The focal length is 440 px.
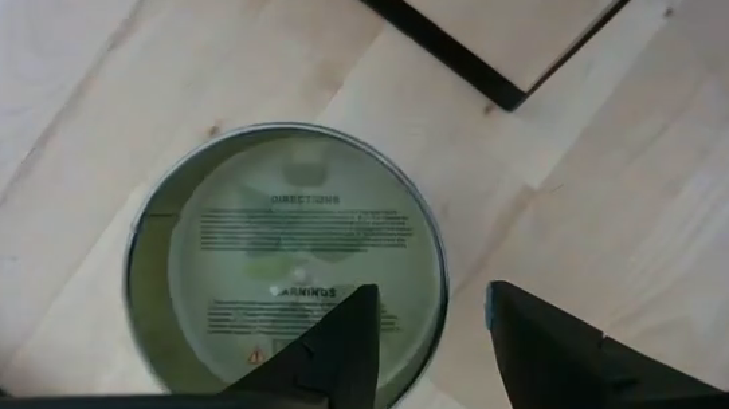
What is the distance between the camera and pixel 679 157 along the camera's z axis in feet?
0.596

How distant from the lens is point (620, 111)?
18.4 cm

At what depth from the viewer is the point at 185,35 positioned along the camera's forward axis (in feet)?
0.658

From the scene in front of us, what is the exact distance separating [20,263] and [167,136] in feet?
0.290

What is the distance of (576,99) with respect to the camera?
18.6 centimetres

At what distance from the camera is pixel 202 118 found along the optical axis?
0.651 feet

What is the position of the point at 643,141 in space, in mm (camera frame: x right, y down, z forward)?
(122, -28, 183)

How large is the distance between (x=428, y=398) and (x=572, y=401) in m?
0.135

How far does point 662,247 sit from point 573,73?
86 millimetres

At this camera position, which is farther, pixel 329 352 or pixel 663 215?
pixel 663 215

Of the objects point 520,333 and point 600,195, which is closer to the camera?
point 520,333

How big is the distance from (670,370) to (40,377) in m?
0.243

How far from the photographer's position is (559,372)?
0.222 ft

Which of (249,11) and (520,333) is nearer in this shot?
(520,333)

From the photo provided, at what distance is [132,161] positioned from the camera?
0.200 metres

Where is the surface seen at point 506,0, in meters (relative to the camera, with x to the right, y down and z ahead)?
(0.063, -0.090, 0.190)

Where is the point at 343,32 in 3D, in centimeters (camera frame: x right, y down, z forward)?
(-0.9, -7.6, 19.5)

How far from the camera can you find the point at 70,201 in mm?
202

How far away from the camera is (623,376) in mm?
58

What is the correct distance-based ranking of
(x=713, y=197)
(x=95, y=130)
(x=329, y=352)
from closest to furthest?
(x=329, y=352)
(x=713, y=197)
(x=95, y=130)

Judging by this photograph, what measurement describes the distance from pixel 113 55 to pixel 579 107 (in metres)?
0.209

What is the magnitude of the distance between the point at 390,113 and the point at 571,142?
80 millimetres

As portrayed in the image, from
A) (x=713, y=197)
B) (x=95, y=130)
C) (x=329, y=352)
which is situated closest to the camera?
(x=329, y=352)
